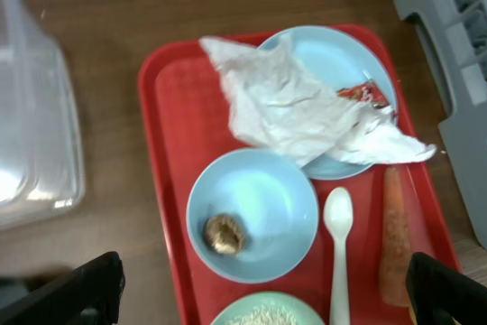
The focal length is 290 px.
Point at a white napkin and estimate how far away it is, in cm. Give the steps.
Pixel: (291, 116)
Opposite edges: (200, 39), (365, 162)
Span in the image = √((365 - 200)² + (162 - 39)²) = 206 px
Physical span ≈ 21.2 cm
Distance from the camera = focal length × physical span / span in the image = 290 × 21.2 / 206 = 29.8 cm
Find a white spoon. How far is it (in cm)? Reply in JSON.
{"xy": [337, 210], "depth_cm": 31.6}
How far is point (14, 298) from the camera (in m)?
0.258
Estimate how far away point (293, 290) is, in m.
0.301
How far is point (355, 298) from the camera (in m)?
0.309
